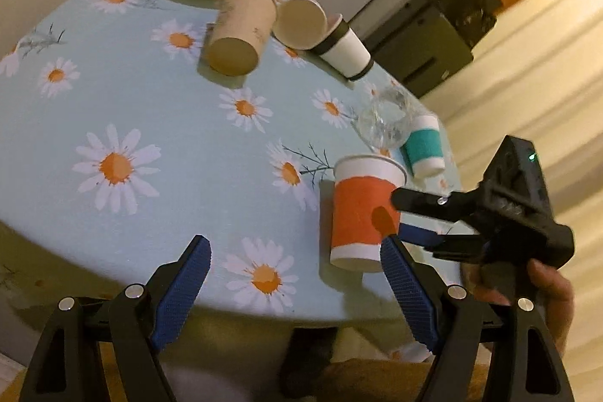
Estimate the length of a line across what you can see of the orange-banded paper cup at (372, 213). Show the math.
Physical size: about 5.9 cm
Endpoints: (332, 212), (400, 215)
Size in the image = sqrt((400 - 332)^2 + (215 - 212)^2) = 68 px
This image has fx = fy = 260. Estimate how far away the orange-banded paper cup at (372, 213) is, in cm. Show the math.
Distance = focal length * physical size / size in the image = 260 * 5.9 / 68 = 22.6 cm
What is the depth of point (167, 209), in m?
0.16
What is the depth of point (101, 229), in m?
0.13
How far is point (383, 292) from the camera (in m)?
0.25
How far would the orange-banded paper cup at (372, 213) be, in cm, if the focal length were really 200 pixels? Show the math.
Distance = focal length * physical size / size in the image = 200 * 5.9 / 68 = 17.4 cm
